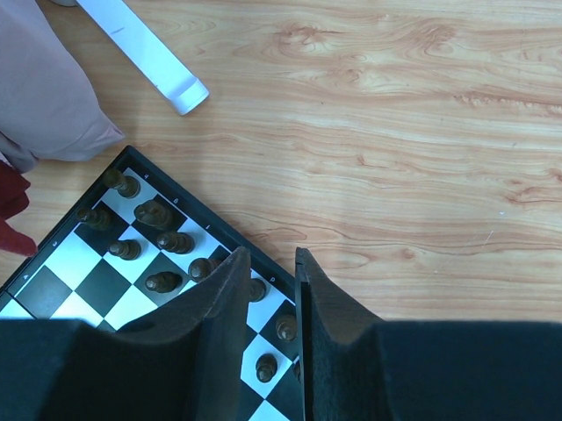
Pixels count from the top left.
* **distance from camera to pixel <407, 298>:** 288 mm.
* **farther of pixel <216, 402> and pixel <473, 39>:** Pixel <473, 39>.
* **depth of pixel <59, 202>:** 312 mm.
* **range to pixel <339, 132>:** 314 mm.
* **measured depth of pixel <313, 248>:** 298 mm.
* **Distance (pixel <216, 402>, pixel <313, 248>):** 220 mm.
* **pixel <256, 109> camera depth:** 320 mm.
